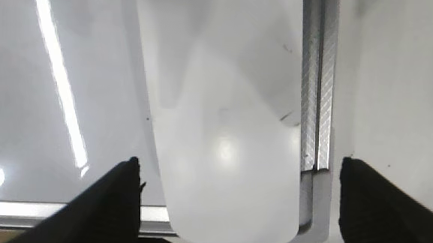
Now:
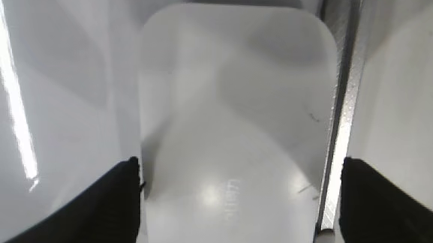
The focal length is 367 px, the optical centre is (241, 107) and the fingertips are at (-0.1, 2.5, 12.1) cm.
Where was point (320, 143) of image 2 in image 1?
[295, 71]
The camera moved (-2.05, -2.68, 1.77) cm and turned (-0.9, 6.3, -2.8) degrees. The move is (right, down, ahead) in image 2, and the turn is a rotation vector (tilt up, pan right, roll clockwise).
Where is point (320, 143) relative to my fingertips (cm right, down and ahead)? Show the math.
Match in image 1: (295, 71)
Lens distortion: small
Corrected for the turn = (295, 71) rotated by (0.9, -6.3, 2.8) degrees = (256, 67)
Disparity in y = 67 - 143 = -76 px
Pixels from centre = 67 - 107 = -40 px
Depth = (focal length · move down - pixels from centre · move ahead) / disparity = (367 · (-2.68) - (-40) · 1.77) / (-76) = (-983.56 - (-70.8)) / (-76) = -912.76 / (-76) = 12.0 cm
Right of the camera = (x - centre x) · depth / focal length = (320 - 241) · 12.0 / 367 = 2.6 cm
Down from the camera = (y - centre y) · depth / focal length = (143 - 107) · 12.0 / 367 = 1.2 cm
From the fingertips = (right, down, depth) - fingertips = (2.6, 1.2, 12.0) - (-0.1, 2.5, 12.1) = (2.7, -1.3, -0.1) cm
Would closing now pinch that exact spot? maybe
